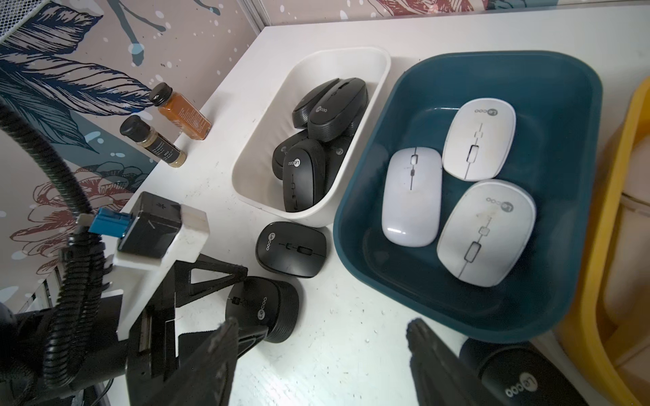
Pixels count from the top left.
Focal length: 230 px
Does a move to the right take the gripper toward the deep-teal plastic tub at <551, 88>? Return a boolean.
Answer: true
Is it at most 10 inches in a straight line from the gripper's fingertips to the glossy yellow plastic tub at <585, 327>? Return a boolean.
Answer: true
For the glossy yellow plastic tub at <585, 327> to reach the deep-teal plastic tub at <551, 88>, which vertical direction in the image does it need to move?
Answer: up
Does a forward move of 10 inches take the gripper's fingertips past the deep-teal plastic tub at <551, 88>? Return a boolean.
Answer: true
